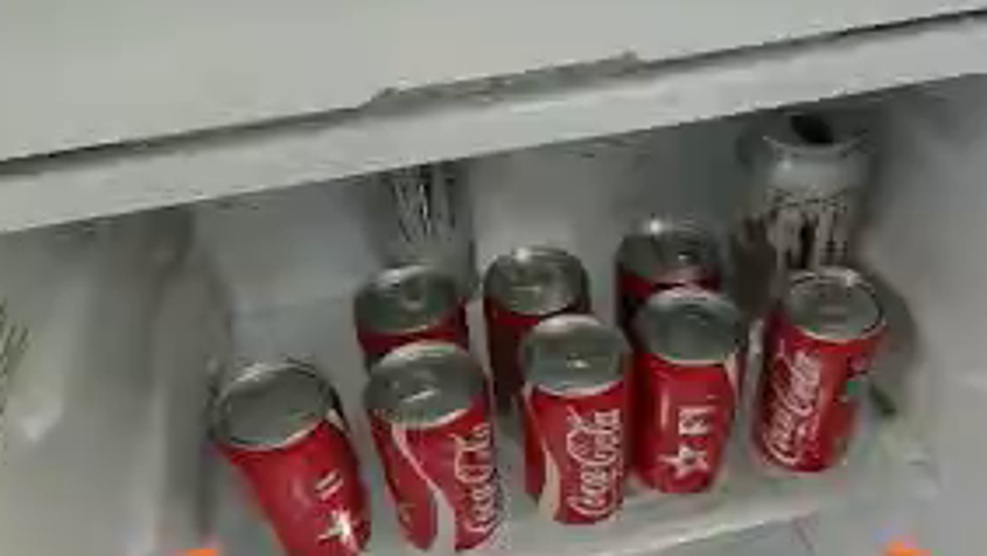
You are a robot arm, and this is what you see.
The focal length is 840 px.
Take the shiny red metal can seen at column 428, row 421 as the reference point: in the frame, is the silver can seen at column 810, row 162 up or down from it? Return JSON.
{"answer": "up"}

To bring the silver can seen at column 810, row 162 to the shiny red metal can seen at column 428, row 421, should the robot move it toward the left or the right side of the image? Return JSON.
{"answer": "left"}

Is the shiny red metal can seen at column 428, row 421 too wide for fingers limited to a 30 mm opening? Return JSON.
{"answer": true}

